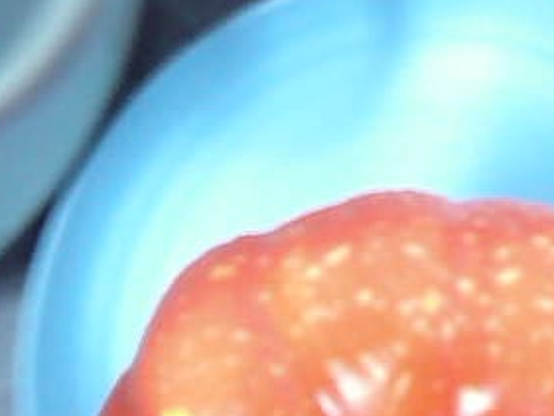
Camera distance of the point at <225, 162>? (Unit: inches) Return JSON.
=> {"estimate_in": 9.6}
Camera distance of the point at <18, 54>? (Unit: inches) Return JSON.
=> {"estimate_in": 5.3}
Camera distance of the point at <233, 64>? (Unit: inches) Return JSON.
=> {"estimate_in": 9.4}
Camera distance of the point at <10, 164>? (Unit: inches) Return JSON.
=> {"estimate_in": 8.1}
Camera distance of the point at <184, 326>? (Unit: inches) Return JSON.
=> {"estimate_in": 3.8}
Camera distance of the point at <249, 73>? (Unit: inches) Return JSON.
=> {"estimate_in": 9.5}
